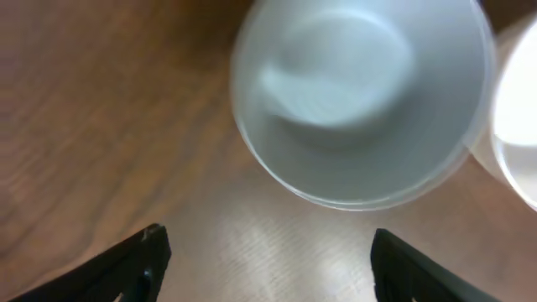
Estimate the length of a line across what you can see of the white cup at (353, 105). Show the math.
Physical size ≈ 14.0 cm
Edges: (233, 105), (487, 105)
Apparent size = 487 - 233 = 254 px
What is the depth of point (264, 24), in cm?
16.5
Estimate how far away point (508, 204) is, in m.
0.182
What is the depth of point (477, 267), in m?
0.192
